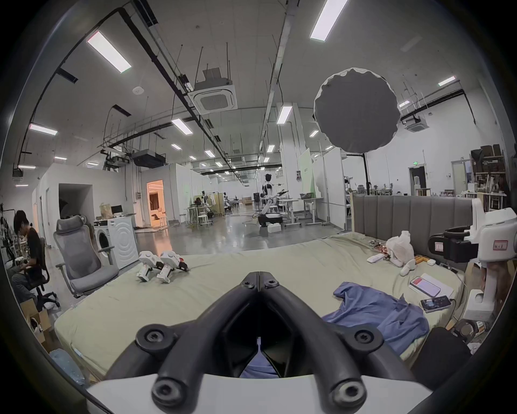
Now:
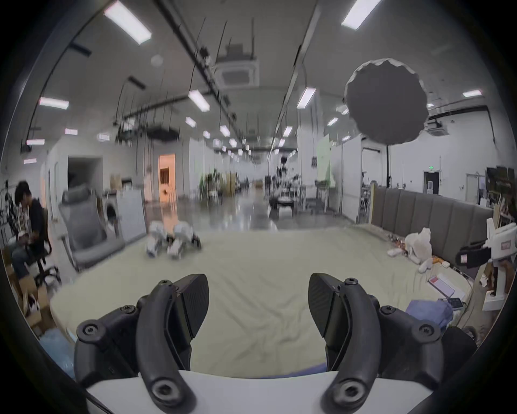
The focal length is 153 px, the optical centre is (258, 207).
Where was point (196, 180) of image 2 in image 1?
[186, 204]
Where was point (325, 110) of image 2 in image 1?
[305, 123]
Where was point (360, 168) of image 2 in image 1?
[343, 177]
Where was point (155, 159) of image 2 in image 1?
[143, 185]
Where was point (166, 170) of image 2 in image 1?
[155, 195]
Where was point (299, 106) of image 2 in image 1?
[278, 122]
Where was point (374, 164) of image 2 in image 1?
[359, 169]
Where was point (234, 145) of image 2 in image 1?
[220, 165]
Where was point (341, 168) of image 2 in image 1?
[324, 178]
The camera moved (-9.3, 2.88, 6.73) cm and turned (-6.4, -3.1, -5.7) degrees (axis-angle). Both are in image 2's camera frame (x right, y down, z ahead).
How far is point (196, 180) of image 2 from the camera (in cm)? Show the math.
In image 1: (186, 204)
Lens distortion: too large to triangulate
Depth by eye ~ 728.2 cm
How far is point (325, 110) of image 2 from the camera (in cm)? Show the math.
In image 1: (305, 123)
Lens distortion: too large to triangulate
Depth by eye ~ 641.9 cm
